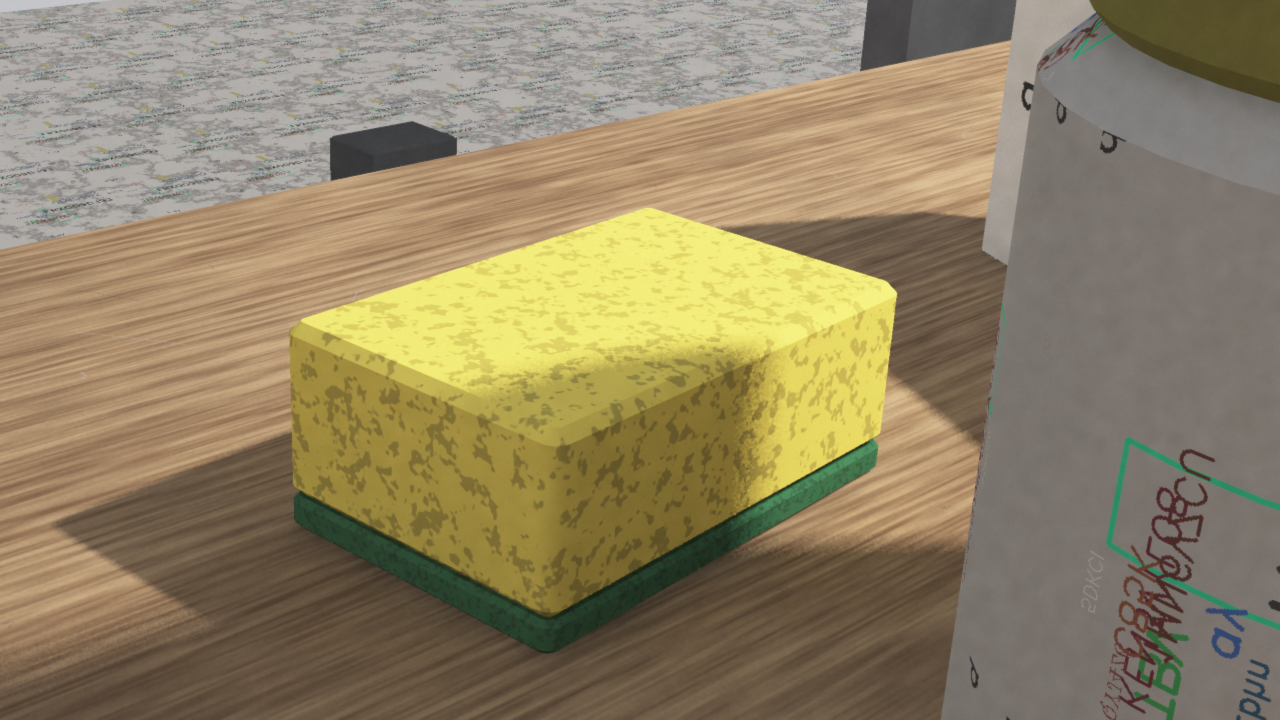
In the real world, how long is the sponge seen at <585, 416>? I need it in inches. 4.4
